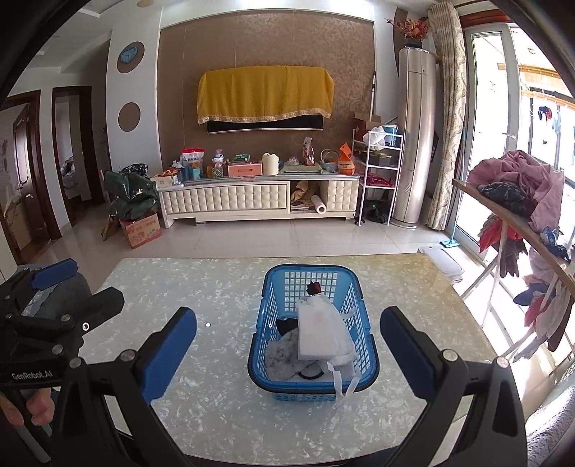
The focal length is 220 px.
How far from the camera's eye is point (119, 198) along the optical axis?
4.780 ft

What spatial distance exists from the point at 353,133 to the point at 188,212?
162.3 cm

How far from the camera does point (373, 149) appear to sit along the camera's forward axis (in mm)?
1524

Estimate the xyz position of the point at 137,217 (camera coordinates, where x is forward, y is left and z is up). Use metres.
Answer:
(1.454, 1.217, 0.216)

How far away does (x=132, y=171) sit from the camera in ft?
5.078

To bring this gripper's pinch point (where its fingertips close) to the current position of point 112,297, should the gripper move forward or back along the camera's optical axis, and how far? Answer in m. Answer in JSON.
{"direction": "back", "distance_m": 0.032}

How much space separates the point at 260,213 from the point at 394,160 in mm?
1208

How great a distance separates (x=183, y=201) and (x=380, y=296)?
1664 millimetres

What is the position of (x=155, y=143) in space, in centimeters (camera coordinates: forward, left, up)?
(166.3, 127.8, 97.1)

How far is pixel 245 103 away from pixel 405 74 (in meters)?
1.407

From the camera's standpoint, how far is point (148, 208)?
1491mm

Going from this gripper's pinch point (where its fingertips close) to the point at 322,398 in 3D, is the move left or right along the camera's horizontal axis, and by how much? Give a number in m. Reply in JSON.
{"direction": "right", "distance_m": 0.051}

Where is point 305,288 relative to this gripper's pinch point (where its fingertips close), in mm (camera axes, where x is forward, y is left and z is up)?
(325, -33, -54)

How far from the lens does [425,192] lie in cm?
181.3

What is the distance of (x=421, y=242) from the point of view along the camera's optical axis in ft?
5.326

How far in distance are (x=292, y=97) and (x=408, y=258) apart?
5.157ft

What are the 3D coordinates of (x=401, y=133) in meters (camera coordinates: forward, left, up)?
(1.494, -0.938, 0.926)

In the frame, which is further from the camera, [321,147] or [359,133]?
[321,147]

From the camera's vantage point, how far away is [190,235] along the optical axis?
1646 millimetres

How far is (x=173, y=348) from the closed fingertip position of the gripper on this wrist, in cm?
7.3

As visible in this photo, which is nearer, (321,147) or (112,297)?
(112,297)

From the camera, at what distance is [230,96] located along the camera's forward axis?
1.478 metres

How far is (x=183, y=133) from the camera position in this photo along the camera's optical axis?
1664 millimetres

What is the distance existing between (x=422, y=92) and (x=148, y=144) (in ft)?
8.202
